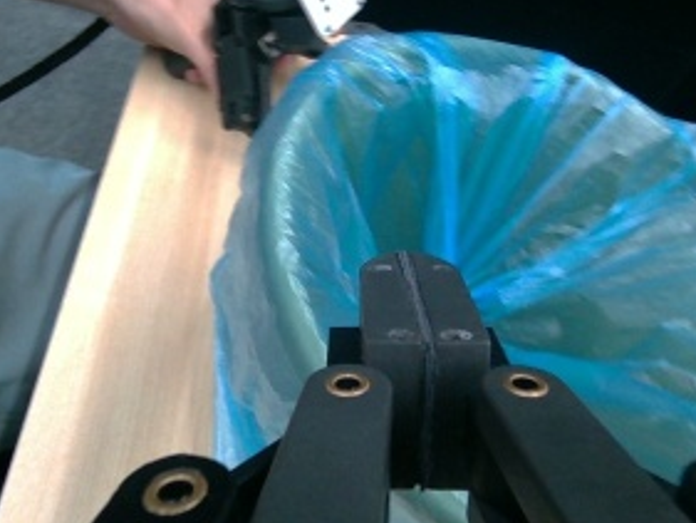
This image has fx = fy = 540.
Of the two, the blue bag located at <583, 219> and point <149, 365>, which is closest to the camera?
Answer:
The blue bag located at <583, 219>.
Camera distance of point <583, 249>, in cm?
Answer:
24.3 cm.
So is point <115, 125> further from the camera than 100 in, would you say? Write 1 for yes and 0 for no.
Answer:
0
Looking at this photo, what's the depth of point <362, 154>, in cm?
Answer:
21.4 cm.
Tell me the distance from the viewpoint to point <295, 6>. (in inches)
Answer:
13.9 in.
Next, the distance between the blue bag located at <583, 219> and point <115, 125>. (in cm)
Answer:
119.4 cm.
